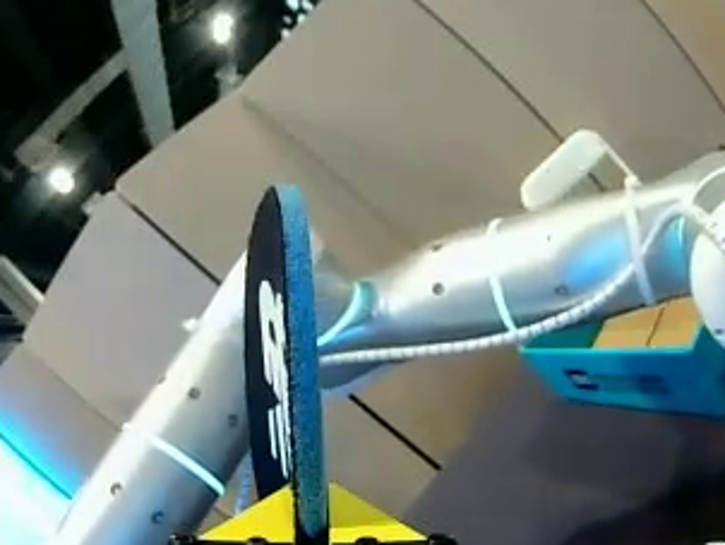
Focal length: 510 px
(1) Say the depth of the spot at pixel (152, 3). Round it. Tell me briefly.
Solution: Somewhere near 4.8 m.
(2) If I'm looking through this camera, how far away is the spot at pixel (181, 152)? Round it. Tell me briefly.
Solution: It's about 1.7 m away.
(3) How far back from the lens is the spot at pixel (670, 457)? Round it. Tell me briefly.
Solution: 0.6 m or so.
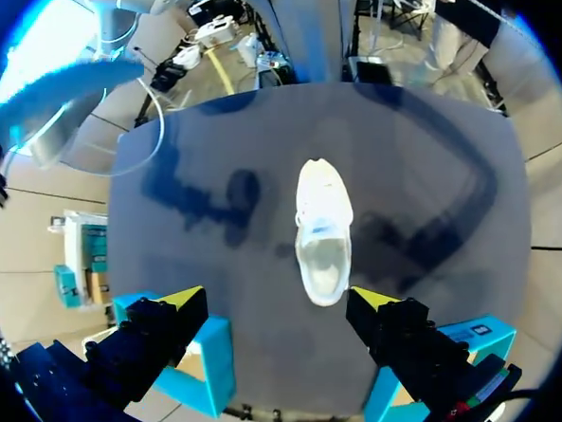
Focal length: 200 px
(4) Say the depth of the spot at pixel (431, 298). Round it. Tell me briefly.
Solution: Somewhere near 0.3 m.
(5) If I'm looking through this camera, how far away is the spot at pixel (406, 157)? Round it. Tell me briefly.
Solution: It's about 0.4 m away.
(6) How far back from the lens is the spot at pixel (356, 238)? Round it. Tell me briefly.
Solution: 0.4 m or so.
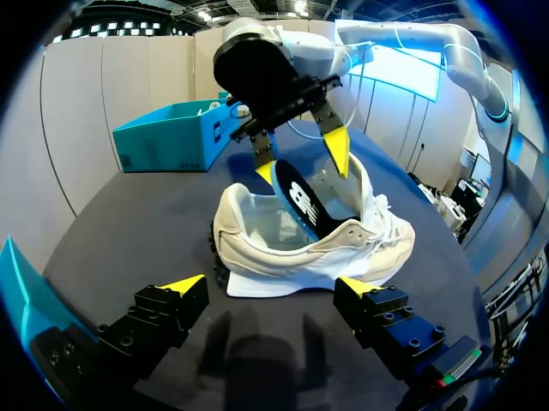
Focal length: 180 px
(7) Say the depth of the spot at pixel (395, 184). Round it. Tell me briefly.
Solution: Somewhere near 0.4 m.
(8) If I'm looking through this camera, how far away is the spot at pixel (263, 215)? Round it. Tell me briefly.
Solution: It's about 0.2 m away.
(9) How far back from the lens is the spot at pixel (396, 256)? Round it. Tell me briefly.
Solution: 0.2 m or so.
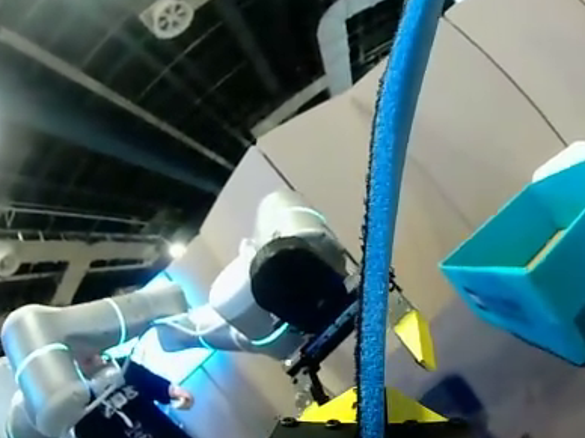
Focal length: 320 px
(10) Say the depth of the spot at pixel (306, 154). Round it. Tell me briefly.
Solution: Somewhere near 1.8 m.
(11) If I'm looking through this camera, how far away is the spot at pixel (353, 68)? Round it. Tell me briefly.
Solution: It's about 6.0 m away.
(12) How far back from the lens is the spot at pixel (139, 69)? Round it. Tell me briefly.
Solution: 3.6 m or so.
